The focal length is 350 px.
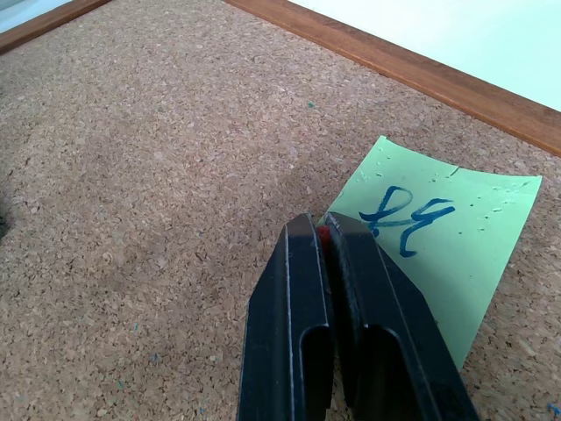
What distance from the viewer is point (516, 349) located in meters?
0.083

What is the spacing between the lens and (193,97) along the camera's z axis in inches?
5.89

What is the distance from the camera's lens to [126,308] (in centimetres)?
9.9

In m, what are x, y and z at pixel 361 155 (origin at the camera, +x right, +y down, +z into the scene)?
(0.030, -0.019, 0.122)

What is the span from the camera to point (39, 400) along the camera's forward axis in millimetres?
88

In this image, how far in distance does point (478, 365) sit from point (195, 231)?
8.5 cm

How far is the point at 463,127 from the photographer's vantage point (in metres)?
0.125

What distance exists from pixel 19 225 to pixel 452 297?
14.1 cm

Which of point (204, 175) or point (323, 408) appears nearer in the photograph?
point (323, 408)

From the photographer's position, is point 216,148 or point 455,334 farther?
point 216,148

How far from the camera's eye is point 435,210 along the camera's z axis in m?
0.105

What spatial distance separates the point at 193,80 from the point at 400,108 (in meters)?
0.091

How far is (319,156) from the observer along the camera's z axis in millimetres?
123

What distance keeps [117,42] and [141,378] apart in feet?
0.561

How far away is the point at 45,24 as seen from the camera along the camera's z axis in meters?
0.199

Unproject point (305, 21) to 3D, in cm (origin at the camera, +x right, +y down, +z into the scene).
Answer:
(1.5, -9.4, 17.1)

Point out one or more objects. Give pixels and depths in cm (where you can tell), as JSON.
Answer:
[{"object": "green note", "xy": [443, 238], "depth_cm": 10.0}, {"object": "red pushpin", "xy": [323, 234]}]

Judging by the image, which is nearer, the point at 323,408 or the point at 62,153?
the point at 323,408
